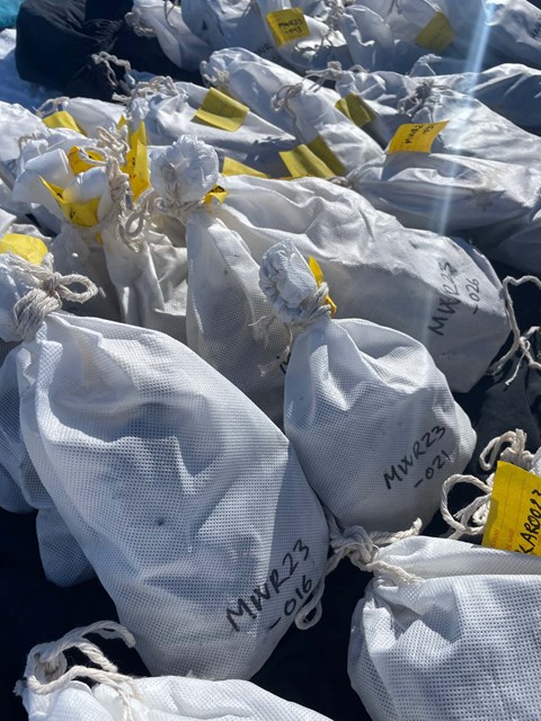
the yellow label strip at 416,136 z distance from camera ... 51.1 inches
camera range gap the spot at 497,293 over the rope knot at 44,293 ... 8.2 inches
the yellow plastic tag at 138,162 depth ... 45.5 inches
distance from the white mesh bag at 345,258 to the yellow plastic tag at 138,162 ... 9.3 inches
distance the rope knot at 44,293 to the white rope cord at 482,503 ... 17.5 inches
